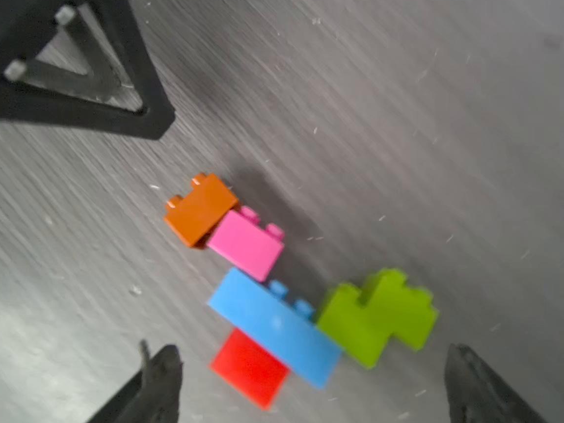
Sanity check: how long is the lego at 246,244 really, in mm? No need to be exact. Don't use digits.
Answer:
thirty-two millimetres
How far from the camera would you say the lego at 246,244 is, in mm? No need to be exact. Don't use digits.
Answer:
one hundred fifty-eight millimetres
